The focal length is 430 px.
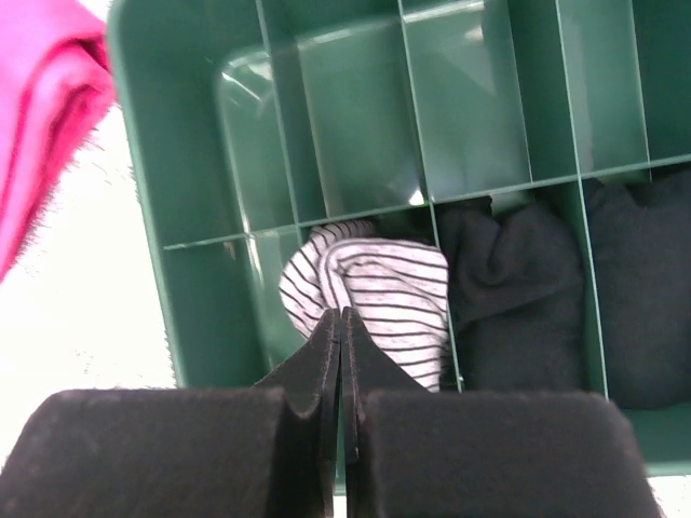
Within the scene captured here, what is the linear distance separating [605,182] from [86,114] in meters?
0.295

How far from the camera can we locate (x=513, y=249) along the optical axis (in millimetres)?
175

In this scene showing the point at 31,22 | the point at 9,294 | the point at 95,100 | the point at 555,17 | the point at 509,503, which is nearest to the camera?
the point at 509,503

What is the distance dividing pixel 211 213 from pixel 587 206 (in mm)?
183

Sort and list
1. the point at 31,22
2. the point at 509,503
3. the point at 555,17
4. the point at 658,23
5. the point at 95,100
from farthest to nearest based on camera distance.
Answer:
the point at 95,100 > the point at 31,22 > the point at 658,23 > the point at 555,17 > the point at 509,503

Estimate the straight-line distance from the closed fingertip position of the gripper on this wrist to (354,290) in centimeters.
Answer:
3.1

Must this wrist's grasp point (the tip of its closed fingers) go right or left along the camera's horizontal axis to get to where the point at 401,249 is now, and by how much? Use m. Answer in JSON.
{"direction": "right", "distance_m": 0.024}

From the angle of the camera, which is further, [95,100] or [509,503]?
[95,100]

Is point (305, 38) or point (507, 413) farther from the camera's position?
point (305, 38)

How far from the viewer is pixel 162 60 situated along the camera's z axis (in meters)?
0.196

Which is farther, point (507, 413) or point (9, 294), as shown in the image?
point (9, 294)

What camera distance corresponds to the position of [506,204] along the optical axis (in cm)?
18.9

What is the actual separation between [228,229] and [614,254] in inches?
7.64

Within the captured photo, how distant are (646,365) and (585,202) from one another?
76 millimetres

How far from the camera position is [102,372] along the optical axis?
29.3 cm

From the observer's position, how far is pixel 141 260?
27.8 centimetres

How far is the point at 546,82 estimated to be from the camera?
7.37 inches

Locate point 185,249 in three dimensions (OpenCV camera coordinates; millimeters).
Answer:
(-76, -7, 200)

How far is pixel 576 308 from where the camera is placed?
0.177m

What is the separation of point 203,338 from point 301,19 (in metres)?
0.178

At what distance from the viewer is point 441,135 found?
0.237 meters

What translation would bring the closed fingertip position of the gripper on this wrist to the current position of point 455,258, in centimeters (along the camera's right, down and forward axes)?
(4.8, -2.1, 3.3)

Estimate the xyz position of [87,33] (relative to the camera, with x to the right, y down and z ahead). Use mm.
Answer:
(-145, -130, 236)

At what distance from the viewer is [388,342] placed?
0.580 ft

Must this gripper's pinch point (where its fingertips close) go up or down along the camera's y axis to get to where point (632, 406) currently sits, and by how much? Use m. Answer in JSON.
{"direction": "down", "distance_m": 0.044}

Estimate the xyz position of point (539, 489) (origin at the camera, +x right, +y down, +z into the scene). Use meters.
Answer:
(0.014, 0.016, 0.029)
